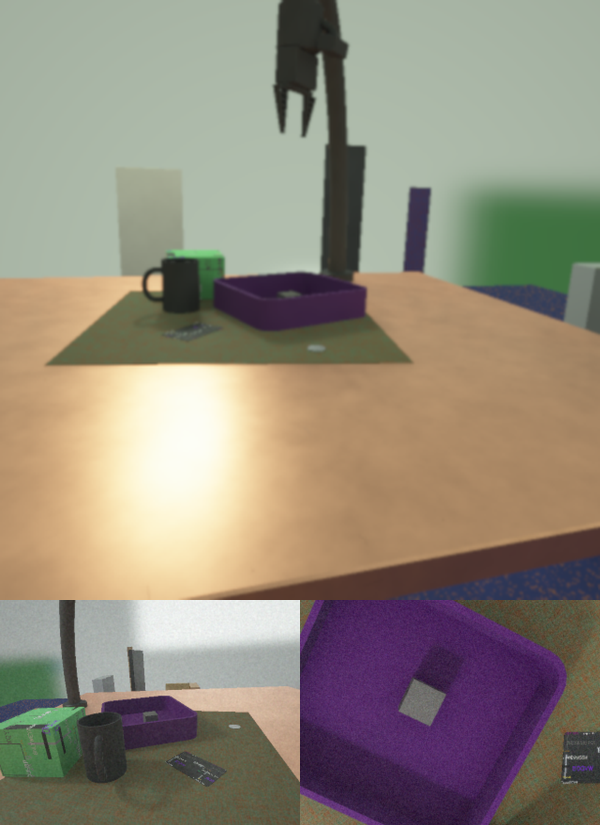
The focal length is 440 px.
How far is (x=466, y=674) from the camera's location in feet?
1.436

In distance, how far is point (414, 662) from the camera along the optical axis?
0.429m

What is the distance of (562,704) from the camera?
458 mm

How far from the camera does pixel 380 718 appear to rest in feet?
1.421

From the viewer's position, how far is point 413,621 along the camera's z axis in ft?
1.389
